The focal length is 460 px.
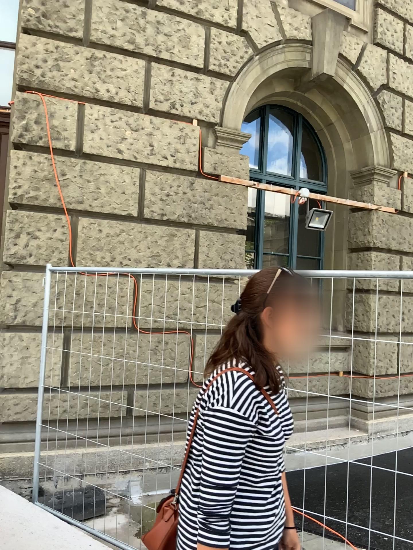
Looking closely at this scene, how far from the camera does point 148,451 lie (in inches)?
161

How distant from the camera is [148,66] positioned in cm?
429

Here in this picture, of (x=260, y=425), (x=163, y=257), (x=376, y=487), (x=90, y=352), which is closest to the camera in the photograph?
(x=260, y=425)

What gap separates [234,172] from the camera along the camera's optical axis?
4.62 m

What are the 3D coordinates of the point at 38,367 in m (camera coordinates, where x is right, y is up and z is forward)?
(-1.37, -0.76, 3.73)

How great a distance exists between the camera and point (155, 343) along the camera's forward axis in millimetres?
4180

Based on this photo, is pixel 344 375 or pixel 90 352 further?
pixel 90 352

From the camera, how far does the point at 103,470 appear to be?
13.0 feet

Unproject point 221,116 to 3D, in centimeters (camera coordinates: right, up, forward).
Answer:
(14, 157, 459)

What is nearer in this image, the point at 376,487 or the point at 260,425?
the point at 260,425

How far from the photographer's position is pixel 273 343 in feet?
4.33

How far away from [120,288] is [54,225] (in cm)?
78

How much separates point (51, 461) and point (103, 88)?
326cm

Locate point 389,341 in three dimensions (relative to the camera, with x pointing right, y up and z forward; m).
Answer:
(0.84, -0.32, 2.13)

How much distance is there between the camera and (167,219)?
432cm

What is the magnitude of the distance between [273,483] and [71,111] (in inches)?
144

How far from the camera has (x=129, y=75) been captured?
4.22 meters

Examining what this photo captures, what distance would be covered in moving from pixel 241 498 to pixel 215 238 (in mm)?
3455

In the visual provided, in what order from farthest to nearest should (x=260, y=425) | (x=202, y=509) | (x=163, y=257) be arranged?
(x=163, y=257) → (x=260, y=425) → (x=202, y=509)

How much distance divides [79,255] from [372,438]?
281 cm

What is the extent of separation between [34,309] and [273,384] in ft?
9.92

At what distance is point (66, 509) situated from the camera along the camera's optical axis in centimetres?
355

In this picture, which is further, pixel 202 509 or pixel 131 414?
pixel 131 414
